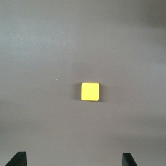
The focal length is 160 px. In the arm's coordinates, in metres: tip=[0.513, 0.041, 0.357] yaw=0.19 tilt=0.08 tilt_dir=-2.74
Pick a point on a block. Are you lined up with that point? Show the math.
Block: at (90, 92)
Where the gripper would land: (90, 101)
Gap right in the image ≈ 0.002 m
Gap up in the image ≈ 0.034 m
Image right, in the arm's axes = (cos(yaw), sin(yaw)) = (cos(0.19), sin(0.19)) = (0.982, 0.189)
Image up, in the arm's axes = (-sin(yaw), cos(yaw)) = (-0.189, 0.982)
Move = gap right × image right + gap up × image up = 0.002 × (0.982, 0.189) + 0.034 × (-0.189, 0.982) = (-0.004, 0.034) m
New position = tip + move = (0.513, 0.041) + (-0.004, 0.034) = (0.509, 0.075) m
Length of the move = √((-0.004)² + 0.034²) = 0.034 m
Lined up (within 0.02 m)? 0.034 ≥ 0.02, so no
